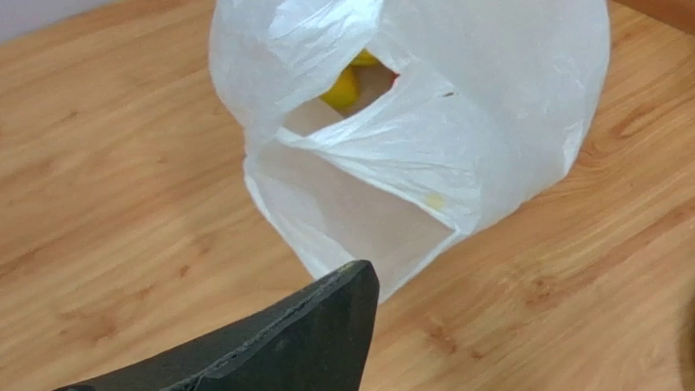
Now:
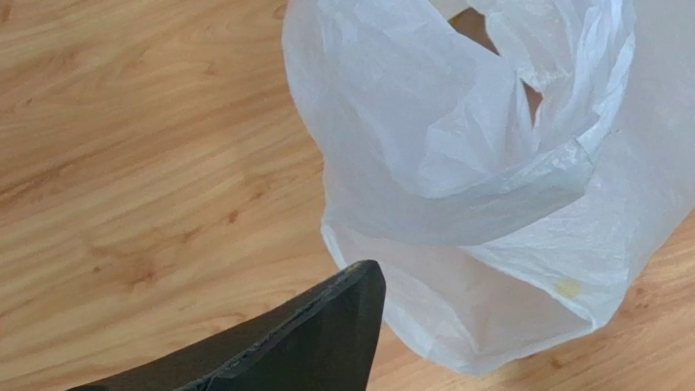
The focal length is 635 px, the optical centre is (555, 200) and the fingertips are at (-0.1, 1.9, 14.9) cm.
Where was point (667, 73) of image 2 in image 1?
[509, 80]
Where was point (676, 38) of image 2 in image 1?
[512, 57]
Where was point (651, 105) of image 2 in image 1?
[499, 100]
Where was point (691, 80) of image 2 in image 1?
[531, 85]
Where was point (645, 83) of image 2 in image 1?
[492, 89]
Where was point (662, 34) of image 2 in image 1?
[501, 51]
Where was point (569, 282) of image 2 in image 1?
[434, 196]
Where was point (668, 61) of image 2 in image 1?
[509, 71]
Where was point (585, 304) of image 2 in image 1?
[449, 215]
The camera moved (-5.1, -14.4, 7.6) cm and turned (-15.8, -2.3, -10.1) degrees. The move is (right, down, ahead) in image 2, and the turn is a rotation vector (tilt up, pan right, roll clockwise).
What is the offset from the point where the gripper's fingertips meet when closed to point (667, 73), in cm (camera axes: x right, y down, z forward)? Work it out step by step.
Same point in image 1: (509, 80)
Lens distortion: small
Corrected for the turn = (509, 80) rotated by (15.8, 2.3, 10.1) degrees = (572, -120)
Parallax in y = -120 - 73 = -193 px
Pixels from centre = -120 - 200 = -320 px
Depth = (focal length * move down - pixels from centre * move ahead) / parallax = (635 * (-14.4) - (-320) * 7.6) / (-193) = (-9144 - (-2432)) / (-193) = -6712 / (-193) = 34.8 cm
Right of the camera = (x - centre x) * depth / focal length = (667 - 555) * 34.8 / 635 = 6.1 cm
Down from the camera = (y - centre y) * depth / focal length = (73 - 200) * 34.8 / 635 = -7.0 cm
Offset = (right, down, depth) - fingertips = (6.1, -7.0, 34.8) - (-0.1, 1.9, 14.9) = (6.2, -8.9, 19.9) cm
Between the fingers? no
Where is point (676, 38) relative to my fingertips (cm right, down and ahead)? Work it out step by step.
Same point in image 1: (512, 57)
Lens distortion: small
Corrected for the turn = (512, 57) rotated by (15.8, 2.3, 10.1) degrees = (579, -147)
Parallax in y = -147 - 38 = -185 px
Pixels from centre = -147 - 200 = -347 px
Depth = (focal length * move down - pixels from centre * move ahead) / parallax = (635 * (-14.4) - (-347) * 7.6) / (-185) = (-9144 - (-2637.2)) / (-185) = -6506.8 / (-185) = 35.2 cm
Right of the camera = (x - centre x) * depth / focal length = (676 - 555) * 35.2 / 635 = 6.7 cm
Down from the camera = (y - centre y) * depth / focal length = (38 - 200) * 35.2 / 635 = -9.0 cm
Offset = (right, down, depth) - fingertips = (6.7, -9.0, 35.2) - (-0.1, 1.9, 14.9) = (6.8, -10.9, 20.3) cm
Between the fingers? no
